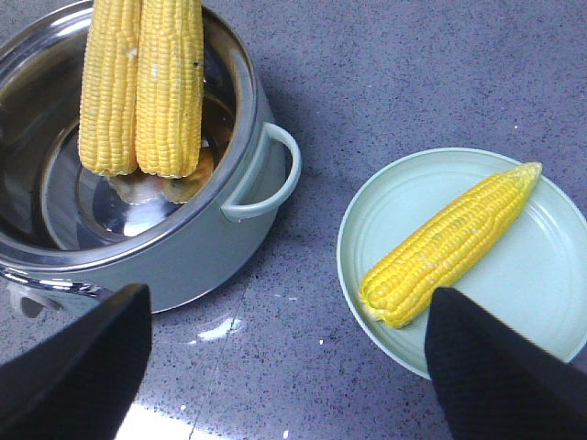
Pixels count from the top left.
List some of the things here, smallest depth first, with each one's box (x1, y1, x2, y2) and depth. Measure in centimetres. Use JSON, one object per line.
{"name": "yellow corn cob", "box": [360, 162, 542, 328], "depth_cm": 33.4}
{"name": "yellow corn cob", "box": [136, 0, 204, 178], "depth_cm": 33.7}
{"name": "yellow corn cob", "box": [79, 0, 140, 175], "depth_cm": 36.0}
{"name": "light green plate", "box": [337, 148, 587, 379], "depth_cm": 36.4}
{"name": "gray metal pot", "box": [0, 1, 301, 314], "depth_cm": 39.0}

